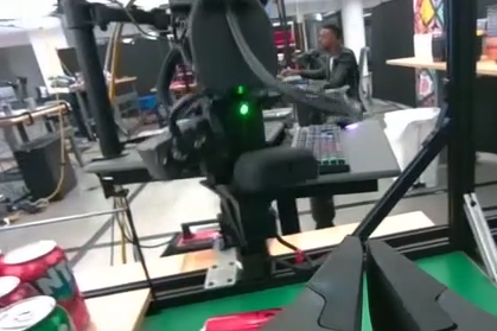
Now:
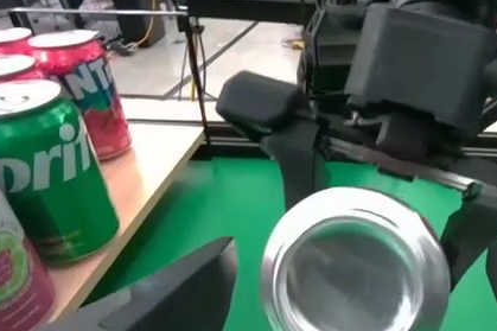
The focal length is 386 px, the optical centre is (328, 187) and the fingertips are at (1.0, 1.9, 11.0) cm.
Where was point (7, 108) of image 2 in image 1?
[22, 325]
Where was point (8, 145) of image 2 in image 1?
out of view
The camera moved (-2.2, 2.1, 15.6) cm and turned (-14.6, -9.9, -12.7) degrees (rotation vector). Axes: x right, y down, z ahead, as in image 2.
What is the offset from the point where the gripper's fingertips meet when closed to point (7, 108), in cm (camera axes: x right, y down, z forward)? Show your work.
In image 1: (22, 325)
Lens distortion: small
Corrected for the turn = (22, 325) rotated by (14.6, 9.9, 12.7) degrees = (117, 160)
Disparity in x = 117 - 7 = 110 px
Pixels from centre = 117 - 328 = -211 px
Depth = (focal length * move right - pixels from centre * move ahead) / disparity = (386 * (-2.2) - (-211) * 15.6) / 110 = (-849.2 - (-3291.6)) / 110 = 2442.4 / 110 = 22.2 cm
Right of the camera ~ -18.8 cm
Down from the camera ~ -4.6 cm
Offset = (right, down, depth) - fingertips = (-18.8, -4.6, 22.2) - (1.0, 1.9, 11.0) = (-19.8, -6.5, 11.2) cm
Is that point where the fingertips would close? no
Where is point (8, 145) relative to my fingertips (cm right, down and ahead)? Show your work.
In image 1: out of view, so can't triangulate
Estimated depth ~ 22.4 cm
Right of the camera ~ -18.9 cm
Down from the camera ~ -2.5 cm
Offset = (right, down, depth) - fingertips = (-18.9, -2.5, 22.4) - (1.0, 1.9, 11.0) = (-19.9, -4.4, 11.4) cm
Is that point where the fingertips would close? no
